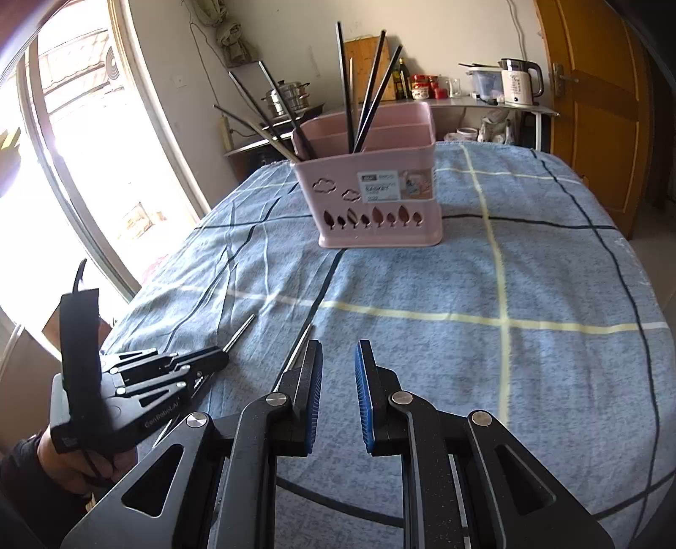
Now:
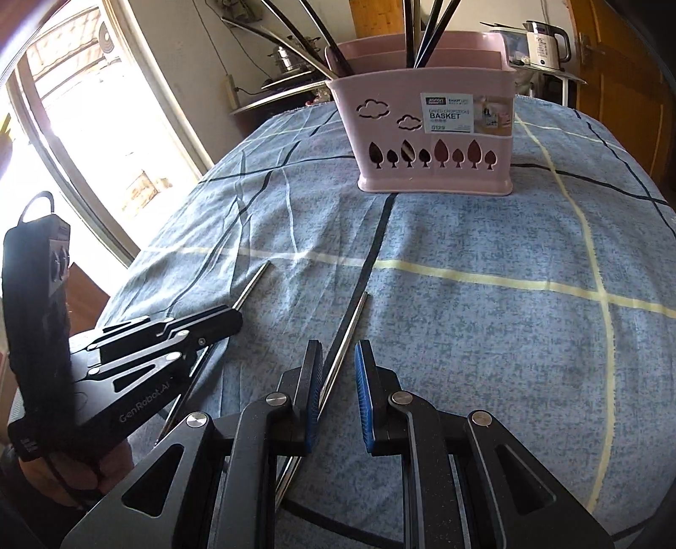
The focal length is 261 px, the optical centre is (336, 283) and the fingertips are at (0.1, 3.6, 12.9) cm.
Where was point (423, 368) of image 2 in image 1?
[345, 374]
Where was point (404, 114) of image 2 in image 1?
[347, 189]
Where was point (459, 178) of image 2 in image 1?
[394, 235]
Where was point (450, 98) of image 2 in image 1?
[379, 174]
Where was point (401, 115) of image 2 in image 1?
[344, 190]
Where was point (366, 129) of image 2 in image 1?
[320, 200]
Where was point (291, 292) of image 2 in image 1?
[262, 323]
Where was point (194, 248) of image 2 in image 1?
[192, 287]
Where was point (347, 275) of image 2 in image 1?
[300, 312]
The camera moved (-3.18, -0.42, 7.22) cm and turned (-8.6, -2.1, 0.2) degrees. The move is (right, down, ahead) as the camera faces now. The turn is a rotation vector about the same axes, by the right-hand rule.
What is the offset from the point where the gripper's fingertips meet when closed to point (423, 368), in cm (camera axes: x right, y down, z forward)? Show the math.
Same point in image 1: (345, 374)
Lens distortion: too large to triangulate
Estimated depth ≈ 12.3 cm
Right of the camera ≈ 4.4 cm
Down from the camera ≈ 4.4 cm
From the fingertips = (right, down, depth) − fingertips = (4.4, 4.4, 12.3) − (0.1, 3.6, 12.9) = (4.3, 0.8, -0.6) cm
Between the fingers? maybe
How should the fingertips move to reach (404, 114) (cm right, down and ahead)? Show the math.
Same point in image 1: (347, 189)
Lens distortion: too large to triangulate
Estimated depth ≈ 16.0 cm
Right of the camera ≈ 5.1 cm
Down from the camera ≈ -12.7 cm
From the fingertips = (right, down, depth) − fingertips = (5.1, -12.7, 16.0) − (0.1, 3.6, 12.9) = (5.0, -16.3, 3.1) cm
Between the fingers? no
